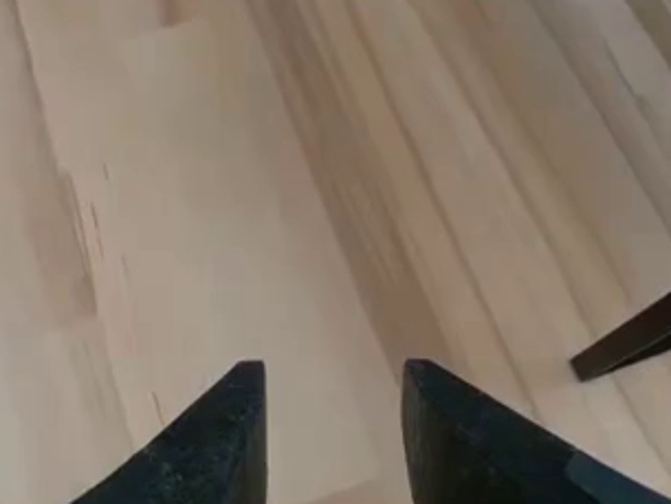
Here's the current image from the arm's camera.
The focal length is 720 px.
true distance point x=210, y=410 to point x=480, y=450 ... 3.2 cm
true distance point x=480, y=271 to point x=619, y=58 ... 14.2 cm
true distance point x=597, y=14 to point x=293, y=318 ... 23.1 cm
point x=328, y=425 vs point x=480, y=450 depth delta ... 22.1 cm
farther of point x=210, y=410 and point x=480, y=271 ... point x=480, y=271
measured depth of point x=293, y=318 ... 31.6 cm
